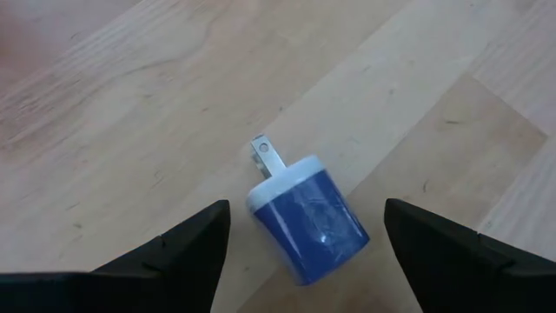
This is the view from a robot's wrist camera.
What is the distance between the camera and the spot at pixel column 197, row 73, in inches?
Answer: 5.2 inches
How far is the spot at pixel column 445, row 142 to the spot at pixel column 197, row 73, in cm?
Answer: 11.7 centimetres
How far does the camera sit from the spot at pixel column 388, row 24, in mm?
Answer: 141 millimetres
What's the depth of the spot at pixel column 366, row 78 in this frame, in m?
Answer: 0.133 metres
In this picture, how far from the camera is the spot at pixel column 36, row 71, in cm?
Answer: 12.8 centimetres
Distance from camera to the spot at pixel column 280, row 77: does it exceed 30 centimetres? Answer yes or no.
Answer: no
